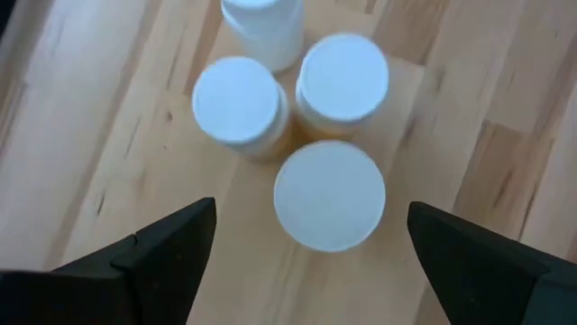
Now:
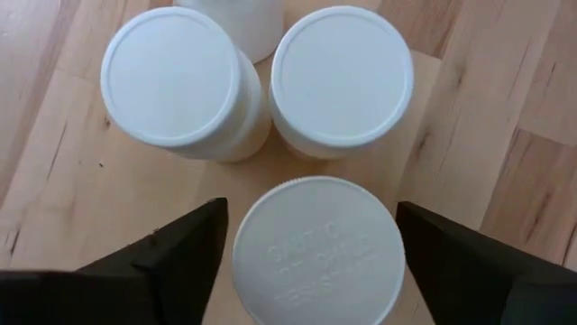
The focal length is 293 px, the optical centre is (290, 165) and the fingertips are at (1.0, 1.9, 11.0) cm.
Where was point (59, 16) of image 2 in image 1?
[137, 40]
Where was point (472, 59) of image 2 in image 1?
[449, 66]
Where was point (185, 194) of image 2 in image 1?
[224, 175]
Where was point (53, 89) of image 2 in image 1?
[131, 91]
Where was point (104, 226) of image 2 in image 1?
[166, 194]
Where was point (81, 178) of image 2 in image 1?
[150, 156]
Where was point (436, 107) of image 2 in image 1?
[421, 105]
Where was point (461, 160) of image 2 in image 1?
[440, 146]
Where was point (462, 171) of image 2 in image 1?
[440, 155]
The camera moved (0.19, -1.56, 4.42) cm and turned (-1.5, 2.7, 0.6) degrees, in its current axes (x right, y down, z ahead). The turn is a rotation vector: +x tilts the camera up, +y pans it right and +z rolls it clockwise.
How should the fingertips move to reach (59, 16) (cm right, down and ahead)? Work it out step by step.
Match in image 1: (137, 40)
Lens distortion: small
Corrected for the turn = (137, 40) rotated by (1.5, -2.7, -0.6) degrees = (116, 29)
Shift in x = 116 - 59 = 57 px
Pixels from centre = 116 - 290 = -174 px
Depth = (focal length × move right - pixels from centre × move ahead) / shift = (293 × 0.19 - (-174) × 4.42) / 57 = (55.67 - (-769.08)) / 57 = 824.75 / 57 = 14.5 cm
Right of the camera ≈ -11.6 cm
Down from the camera ≈ -7.4 cm
Offset = (right, down, depth) - fingertips = (-11.6, -7.4, 14.5) - (1.0, 1.9, 11.0) = (-12.6, -9.3, 3.5) cm
Would closing now pinch that exact spot? no
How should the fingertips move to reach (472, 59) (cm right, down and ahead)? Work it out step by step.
Match in image 1: (449, 66)
Lens distortion: small
Corrected for the turn = (449, 66) rotated by (1.5, -2.7, -0.6) degrees = (432, 58)
Shift in x = 432 - 472 = -40 px
Pixels from centre = 432 - 290 = 142 px
Depth = (focal length × move right - pixels from centre × move ahead) / shift = (293 × 0.19 - 142 × 4.42) / (-40) = (55.67 - 627.64) / (-40) = -571.97 / (-40) = 14.3 cm
Right of the camera = (x - centre x) × depth / focal length = (472 - 290) × 14.3 / 293 = 8.9 cm
Down from the camera = (y - centre y) × depth / focal length = (59 - 165) × 14.3 / 293 = -5.2 cm
Offset = (right, down, depth) - fingertips = (8.9, -5.2, 14.3) - (1.0, 1.9, 11.0) = (7.9, -7.1, 3.3) cm
Would closing now pinch that exact spot? no
